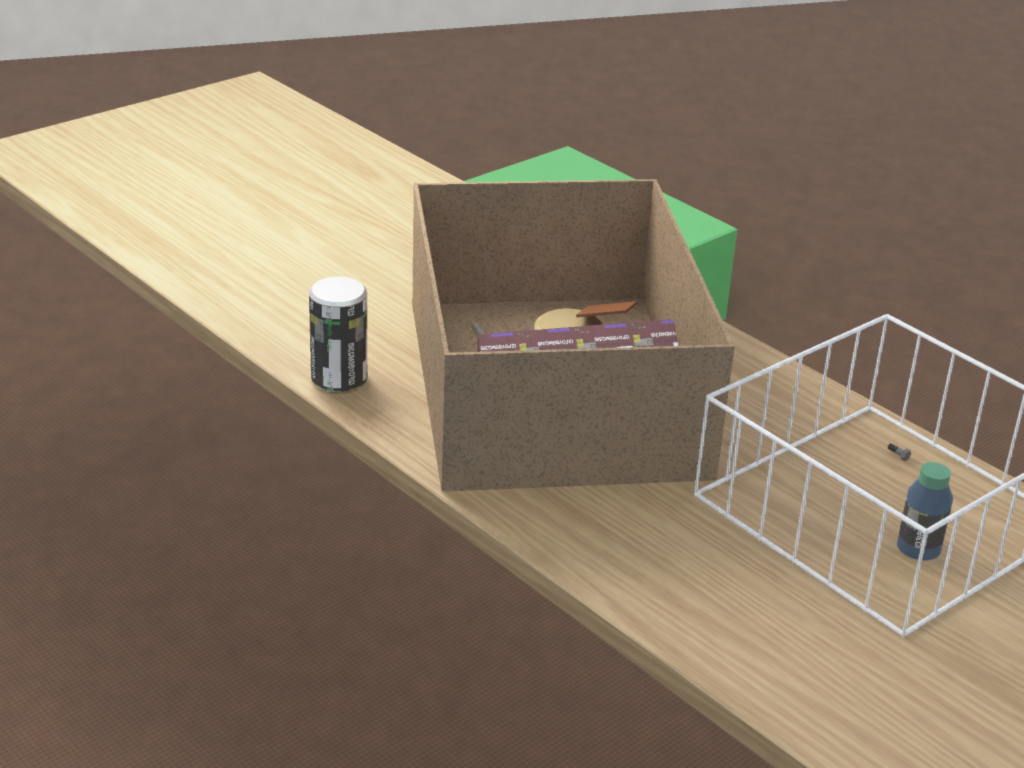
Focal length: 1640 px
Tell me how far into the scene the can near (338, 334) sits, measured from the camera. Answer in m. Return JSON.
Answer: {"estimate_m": 1.85}
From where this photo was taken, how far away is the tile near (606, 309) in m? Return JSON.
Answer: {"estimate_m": 1.98}
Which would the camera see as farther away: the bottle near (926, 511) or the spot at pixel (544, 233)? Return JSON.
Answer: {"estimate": "spot at pixel (544, 233)"}
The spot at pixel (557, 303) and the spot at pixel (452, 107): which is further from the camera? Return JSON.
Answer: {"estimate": "spot at pixel (452, 107)"}
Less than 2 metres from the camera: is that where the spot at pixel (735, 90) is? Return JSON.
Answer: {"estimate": false}
